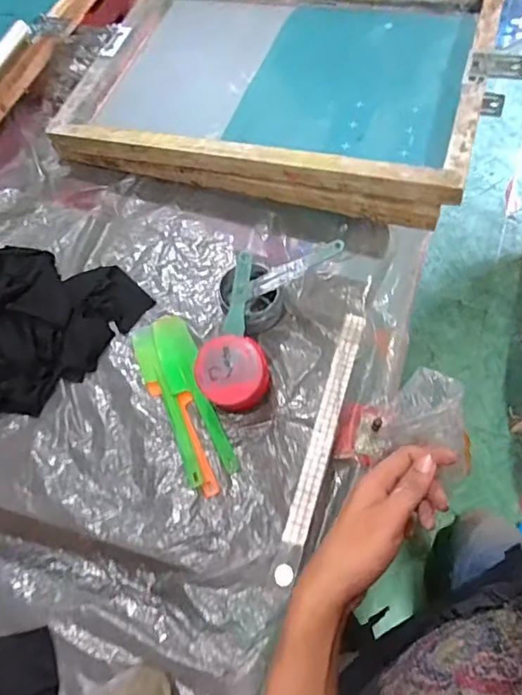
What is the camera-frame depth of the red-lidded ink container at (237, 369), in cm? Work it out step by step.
Opposite edges: (232, 334), (232, 412)
True span across the view: about 10.5 cm
Span in the image = 412 - 334 = 78 px
Focal length: about 510 px
Depth = focal length * true span / span in the image = 510 * 10.5 / 78 = 68.7 cm
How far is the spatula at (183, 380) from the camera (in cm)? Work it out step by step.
Opposite edges: (172, 315), (230, 474)
True span across the view: about 23.5 cm
Span in the image = sqrt((230 - 172)^2 + (474 - 315)^2) = 169 px
Depth = focal length * true span / span in the image = 510 * 23.5 / 169 = 70.9 cm
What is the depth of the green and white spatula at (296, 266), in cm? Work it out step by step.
Opposite edges: (249, 292), (344, 242)
True span across the view: about 14.8 cm
Span in the image = sqrt((344 - 249)^2 + (292 - 242)^2) = 107 px
Depth = focal length * true span / span in the image = 510 * 14.8 / 107 = 70.5 cm
